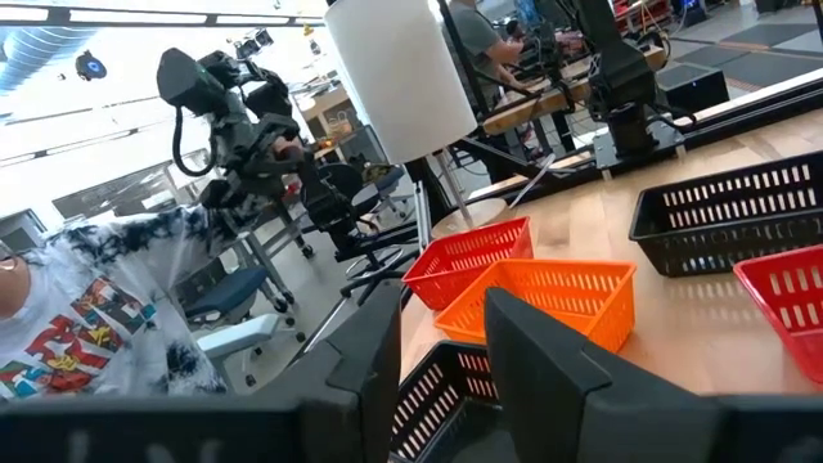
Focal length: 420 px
If the image were mistakenly rotated a full 360 degrees, which side of centre would the orange basket at x=579, y=290 land on, right or left? -> Right
Which way should the orange basket at x=579, y=290 be pushed to move it toward the middle of the photo, left or right? -> Left
To look directly at the red basket at x=781, y=277, should a person sharing the camera's viewpoint turn right or left? -> Right
